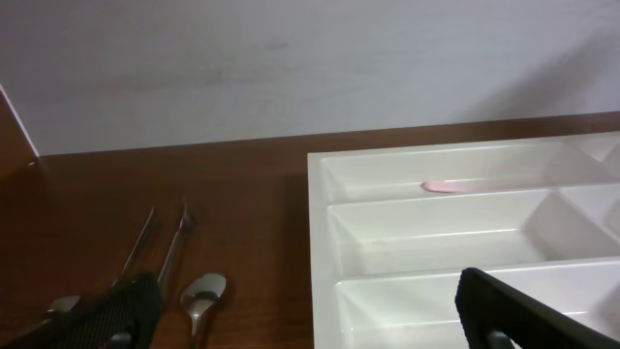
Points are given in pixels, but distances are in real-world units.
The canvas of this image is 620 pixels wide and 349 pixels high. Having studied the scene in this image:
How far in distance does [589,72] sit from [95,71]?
0.90 m

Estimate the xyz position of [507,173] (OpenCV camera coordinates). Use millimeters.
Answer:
(272, -3, 435)

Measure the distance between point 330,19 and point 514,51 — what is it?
0.33m

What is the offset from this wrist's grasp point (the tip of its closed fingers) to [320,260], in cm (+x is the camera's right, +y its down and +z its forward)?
(0.8, 3.5, 16.0)

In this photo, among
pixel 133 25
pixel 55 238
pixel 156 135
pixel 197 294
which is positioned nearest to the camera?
pixel 197 294

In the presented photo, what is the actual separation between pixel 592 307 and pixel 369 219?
0.20 metres

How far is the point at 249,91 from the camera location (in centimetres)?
58.3

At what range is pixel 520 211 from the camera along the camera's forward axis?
1.112 ft

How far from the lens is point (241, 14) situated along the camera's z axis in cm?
52.0

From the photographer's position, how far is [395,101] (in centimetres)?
59.4

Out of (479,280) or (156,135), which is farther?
(156,135)

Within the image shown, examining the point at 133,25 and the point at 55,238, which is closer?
the point at 55,238

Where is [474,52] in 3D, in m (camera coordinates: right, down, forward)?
(0.288, -0.217, 0.552)

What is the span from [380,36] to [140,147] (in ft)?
1.67

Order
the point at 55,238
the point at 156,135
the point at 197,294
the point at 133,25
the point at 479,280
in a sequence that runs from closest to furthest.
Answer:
1. the point at 479,280
2. the point at 197,294
3. the point at 55,238
4. the point at 133,25
5. the point at 156,135

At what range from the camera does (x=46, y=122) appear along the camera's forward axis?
1.995 feet

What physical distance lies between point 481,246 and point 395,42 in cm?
37.5

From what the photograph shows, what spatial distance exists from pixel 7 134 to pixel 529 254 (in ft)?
2.77

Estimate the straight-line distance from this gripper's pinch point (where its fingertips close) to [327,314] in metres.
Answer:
0.13

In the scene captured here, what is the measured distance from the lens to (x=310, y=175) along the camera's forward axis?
38.0 cm

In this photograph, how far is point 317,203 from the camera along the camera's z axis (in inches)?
12.98

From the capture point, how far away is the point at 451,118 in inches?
24.09

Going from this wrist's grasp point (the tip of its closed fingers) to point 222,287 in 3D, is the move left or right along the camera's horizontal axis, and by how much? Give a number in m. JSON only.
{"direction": "left", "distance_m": 0.086}

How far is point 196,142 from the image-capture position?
633mm

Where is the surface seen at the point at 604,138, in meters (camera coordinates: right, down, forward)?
(0.390, -0.050, 0.415)

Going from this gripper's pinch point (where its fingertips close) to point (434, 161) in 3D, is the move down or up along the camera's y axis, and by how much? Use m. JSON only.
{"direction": "up", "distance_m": 0.053}

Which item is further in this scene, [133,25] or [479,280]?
[133,25]
